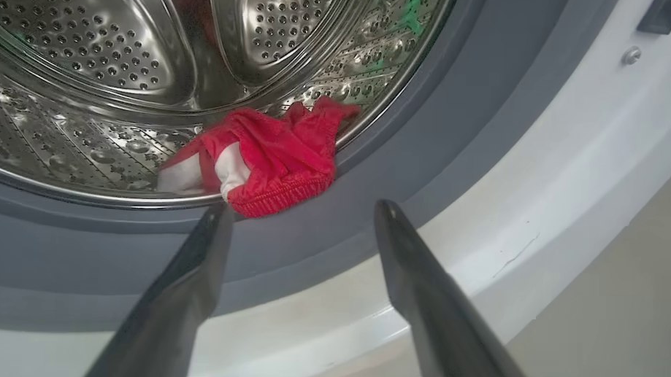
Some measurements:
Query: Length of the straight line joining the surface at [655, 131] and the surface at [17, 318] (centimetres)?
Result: 32.4 centimetres
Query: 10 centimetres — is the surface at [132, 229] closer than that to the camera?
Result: No
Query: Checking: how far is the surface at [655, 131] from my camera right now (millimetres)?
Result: 192 millimetres
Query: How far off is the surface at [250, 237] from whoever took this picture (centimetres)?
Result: 20.8 centimetres
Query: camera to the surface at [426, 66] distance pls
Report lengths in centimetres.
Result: 19.7 centimetres
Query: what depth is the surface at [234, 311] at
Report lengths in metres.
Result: 0.203 metres
